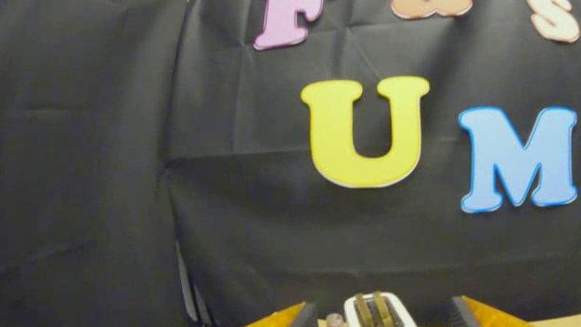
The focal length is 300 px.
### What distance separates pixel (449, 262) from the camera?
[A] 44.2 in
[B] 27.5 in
[B]

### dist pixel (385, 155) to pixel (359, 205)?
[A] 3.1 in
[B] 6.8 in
[B]

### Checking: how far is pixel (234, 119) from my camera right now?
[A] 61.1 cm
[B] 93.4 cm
[B]

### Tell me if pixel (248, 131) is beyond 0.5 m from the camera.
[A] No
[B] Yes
[B]

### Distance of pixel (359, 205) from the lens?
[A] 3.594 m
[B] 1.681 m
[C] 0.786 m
[C]

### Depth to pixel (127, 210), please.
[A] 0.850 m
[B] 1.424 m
[A]

